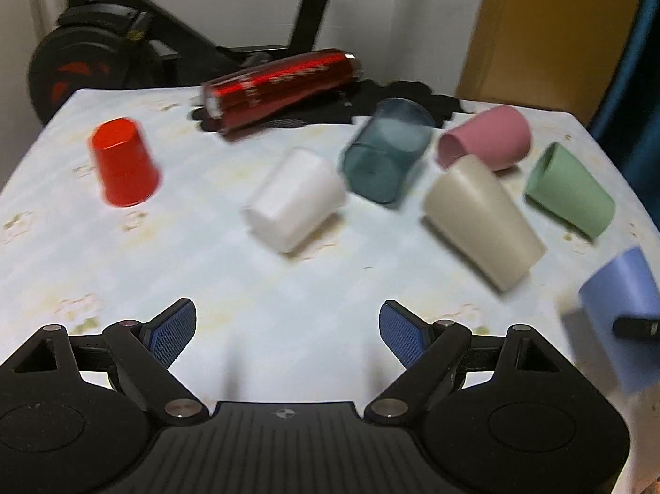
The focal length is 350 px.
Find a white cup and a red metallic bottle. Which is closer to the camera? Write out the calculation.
White cup: pixel (295, 200), depth ≈ 25.6 cm
Red metallic bottle: pixel (281, 90), depth ≈ 37.0 cm
Comparison: 25.6 < 37.0
Answer: white cup
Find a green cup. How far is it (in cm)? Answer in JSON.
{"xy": [570, 190], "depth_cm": 28.0}
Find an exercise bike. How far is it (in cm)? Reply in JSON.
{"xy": [114, 36], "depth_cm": 68.2}
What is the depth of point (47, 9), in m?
0.795
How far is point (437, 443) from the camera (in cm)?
4.8
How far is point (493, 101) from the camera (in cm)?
50.9
